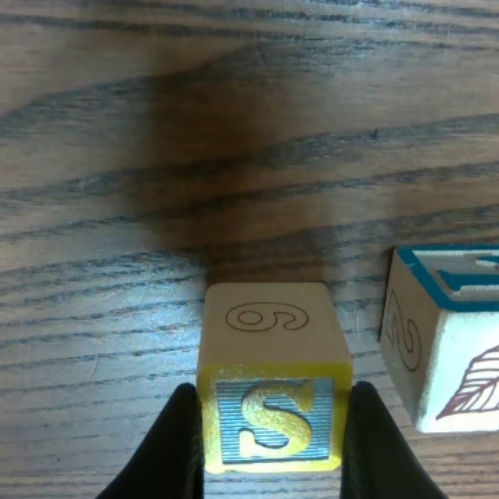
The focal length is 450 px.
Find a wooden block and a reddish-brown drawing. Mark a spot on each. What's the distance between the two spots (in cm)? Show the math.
Wooden block: at (275, 373), depth ≈ 8.4 cm
Reddish-brown drawing: at (254, 316), depth ≈ 9.6 cm
Difference across the image ≈ 1.0 cm
Depth difference = 9.6 - 8.4 = 1.2 cm
Total distance = √(difference across the image² + depth difference²) = √(1.0² + 1.2²) = 1.6 cm
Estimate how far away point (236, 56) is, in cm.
8.8
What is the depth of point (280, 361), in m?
0.084
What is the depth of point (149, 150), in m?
0.095
